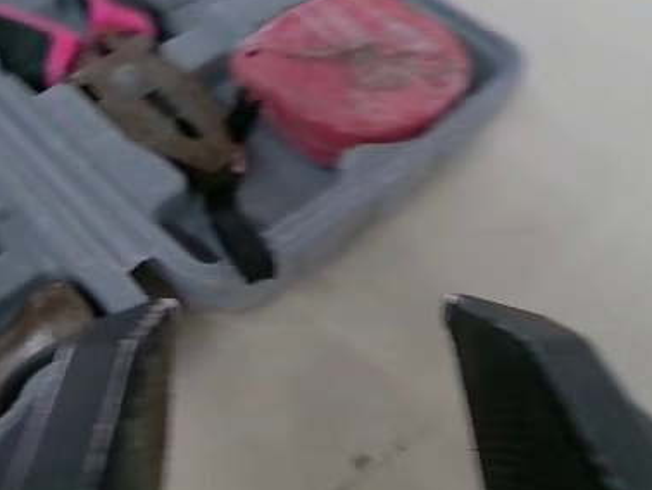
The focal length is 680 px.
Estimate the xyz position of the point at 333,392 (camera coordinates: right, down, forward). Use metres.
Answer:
(0.001, 0.032, 0.146)

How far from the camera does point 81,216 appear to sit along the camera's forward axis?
0.483 feet

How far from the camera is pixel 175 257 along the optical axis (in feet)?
0.473

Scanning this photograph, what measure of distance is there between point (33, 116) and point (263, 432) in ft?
0.318

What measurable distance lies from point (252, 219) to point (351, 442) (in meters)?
0.060

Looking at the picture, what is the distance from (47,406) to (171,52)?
0.144 meters

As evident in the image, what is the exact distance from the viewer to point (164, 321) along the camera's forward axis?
0.098m

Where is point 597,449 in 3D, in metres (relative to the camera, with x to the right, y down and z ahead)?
(0.025, 0.019, 0.065)

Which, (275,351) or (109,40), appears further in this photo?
(109,40)

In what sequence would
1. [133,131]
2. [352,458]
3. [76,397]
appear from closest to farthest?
[76,397] → [352,458] → [133,131]

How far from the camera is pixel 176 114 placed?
17.1cm

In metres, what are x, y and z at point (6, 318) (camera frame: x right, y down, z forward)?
(-0.070, 0.016, 0.139)

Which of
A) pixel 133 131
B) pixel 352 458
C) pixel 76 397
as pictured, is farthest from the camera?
pixel 133 131

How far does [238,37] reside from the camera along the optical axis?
0.196 metres

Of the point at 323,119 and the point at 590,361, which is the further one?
the point at 323,119

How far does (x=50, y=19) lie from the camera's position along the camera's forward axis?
0.202 metres

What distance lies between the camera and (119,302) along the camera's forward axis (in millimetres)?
136

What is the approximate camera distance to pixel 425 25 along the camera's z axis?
0.659ft

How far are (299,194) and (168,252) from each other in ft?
0.140

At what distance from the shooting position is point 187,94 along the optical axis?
0.578ft

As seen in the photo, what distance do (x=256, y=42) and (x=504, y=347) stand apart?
0.132 metres

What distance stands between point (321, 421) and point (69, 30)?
0.467ft
